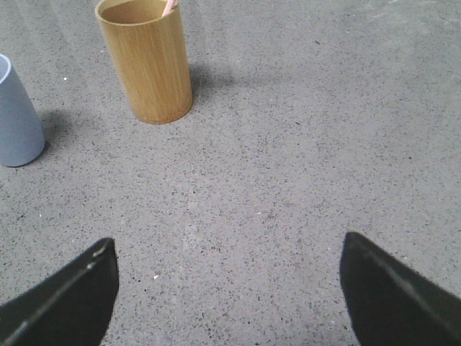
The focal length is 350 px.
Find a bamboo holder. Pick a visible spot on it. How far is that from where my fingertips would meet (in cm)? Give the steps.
Where the fingertips would meet: at (237, 262), depth ≈ 11.7 cm
Bamboo holder: at (146, 43), depth ≈ 34.7 cm
Ahead = object depth - fingertip depth = 34.7 - 11.7 = 23.0 cm
Right of the fingertips ≈ -8.2 cm
Down from the fingertips ≈ -15.0 cm
Distance = √(ahead² + right² + down²) = √(23.0² + (-8.2)² + (-15.0)²) = 28.7 cm
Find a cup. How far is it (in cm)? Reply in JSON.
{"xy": [21, 131], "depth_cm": 37.1}
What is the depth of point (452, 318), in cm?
6.8
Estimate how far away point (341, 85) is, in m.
0.47
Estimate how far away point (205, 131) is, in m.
0.42
